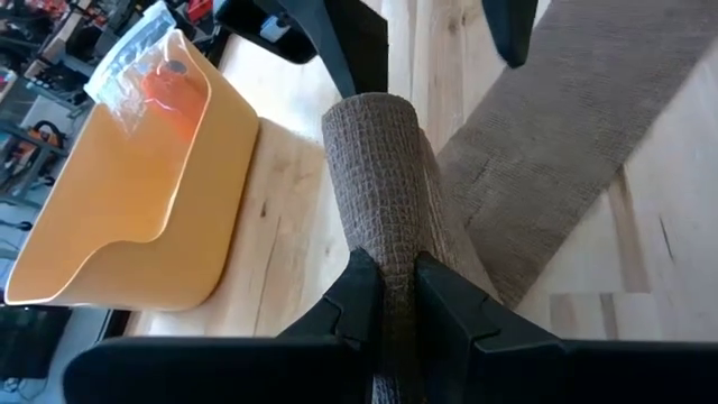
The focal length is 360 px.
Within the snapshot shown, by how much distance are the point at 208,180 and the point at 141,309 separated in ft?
0.421

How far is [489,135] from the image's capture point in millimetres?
246

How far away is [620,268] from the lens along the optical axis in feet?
0.569

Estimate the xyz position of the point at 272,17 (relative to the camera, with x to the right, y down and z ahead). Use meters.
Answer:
(-0.045, -0.093, 0.180)

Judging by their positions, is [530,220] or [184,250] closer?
[530,220]

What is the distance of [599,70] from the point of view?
22.0cm

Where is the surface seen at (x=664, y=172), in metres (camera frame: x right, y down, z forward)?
(0.151, -0.016, 0.179)

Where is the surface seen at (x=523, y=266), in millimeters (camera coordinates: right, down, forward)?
(89, 34, 199)

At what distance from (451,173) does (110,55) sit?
1.298 ft

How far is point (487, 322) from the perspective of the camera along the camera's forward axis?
6.4 centimetres

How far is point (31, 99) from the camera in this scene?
388.8 cm

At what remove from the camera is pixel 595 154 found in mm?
202

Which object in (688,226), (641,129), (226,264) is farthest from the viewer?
(226,264)

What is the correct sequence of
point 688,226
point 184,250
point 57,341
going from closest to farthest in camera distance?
point 688,226
point 184,250
point 57,341

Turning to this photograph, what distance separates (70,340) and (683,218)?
315.7 cm

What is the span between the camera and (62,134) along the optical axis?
4.069 m

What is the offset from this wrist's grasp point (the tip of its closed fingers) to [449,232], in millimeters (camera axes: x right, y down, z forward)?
(21, -9, 17)

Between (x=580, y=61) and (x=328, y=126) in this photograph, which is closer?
(x=328, y=126)

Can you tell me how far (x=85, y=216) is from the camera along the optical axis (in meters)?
0.402

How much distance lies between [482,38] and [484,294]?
268 millimetres

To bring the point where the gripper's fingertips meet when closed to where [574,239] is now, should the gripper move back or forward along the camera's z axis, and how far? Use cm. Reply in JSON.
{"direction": "forward", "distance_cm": 8.1}

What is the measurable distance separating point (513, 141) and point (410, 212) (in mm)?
162

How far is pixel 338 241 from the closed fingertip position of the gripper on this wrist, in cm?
17.8

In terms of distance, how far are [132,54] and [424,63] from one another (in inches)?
12.32

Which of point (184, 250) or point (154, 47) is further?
point (154, 47)

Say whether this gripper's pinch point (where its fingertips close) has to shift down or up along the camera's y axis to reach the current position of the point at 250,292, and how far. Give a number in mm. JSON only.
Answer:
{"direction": "down", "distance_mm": 58}

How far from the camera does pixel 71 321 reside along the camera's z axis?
2.497 m
